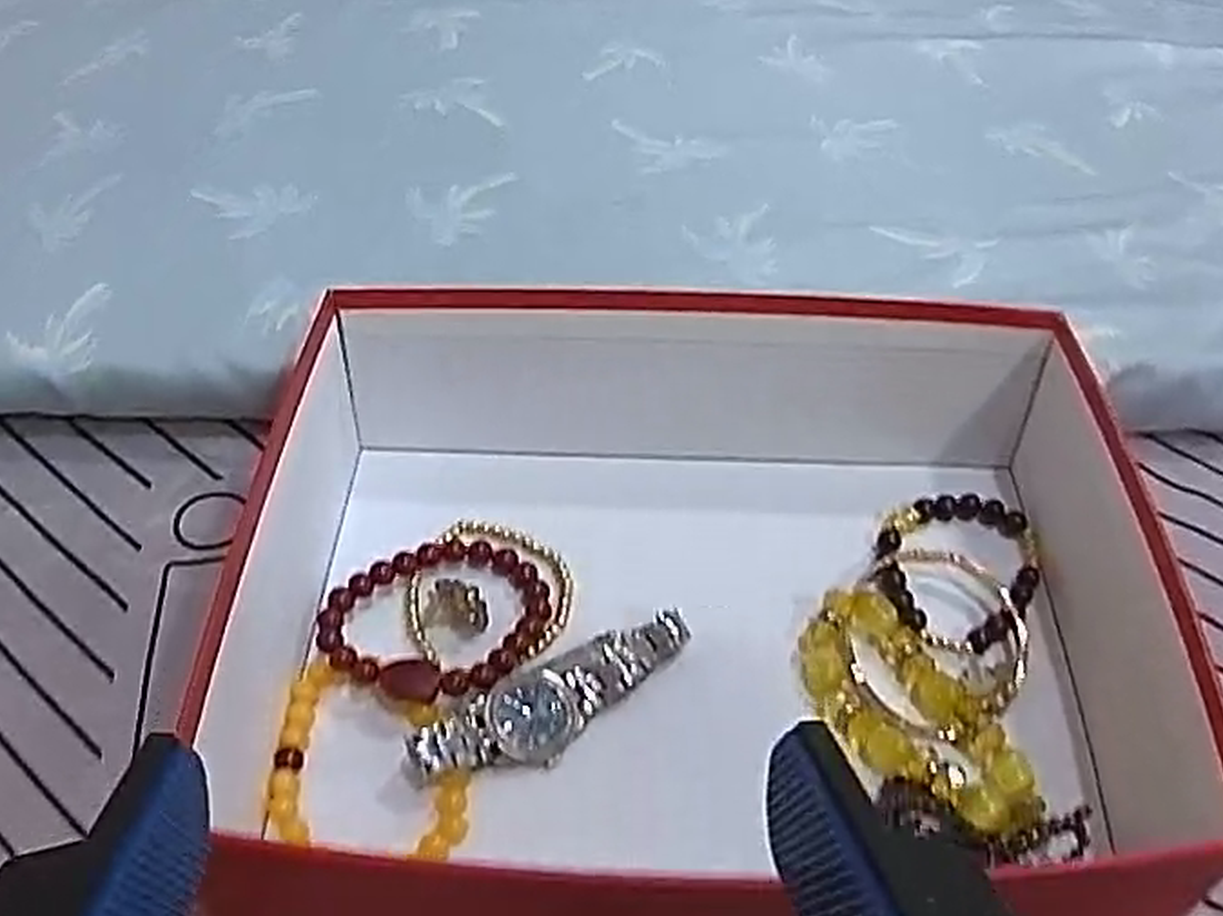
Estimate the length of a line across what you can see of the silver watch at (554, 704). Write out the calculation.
Real size ≈ 8.2 cm
Endpoints: (427, 781), (685, 626)
Size in the image = sqrt((685 - 427)^2 + (781 - 626)^2) = 301 px
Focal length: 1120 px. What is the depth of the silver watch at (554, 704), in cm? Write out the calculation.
Distance from the camera = focal length * real size / size in the image = 1120 * 8.2 / 301 = 30.5 cm
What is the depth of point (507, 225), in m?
0.410
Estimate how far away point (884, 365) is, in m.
0.330
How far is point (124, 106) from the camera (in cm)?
50.4
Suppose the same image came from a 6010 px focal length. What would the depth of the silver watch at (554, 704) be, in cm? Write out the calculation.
Distance from the camera = focal length * real size / size in the image = 6010 * 8.2 / 301 = 163.7 cm
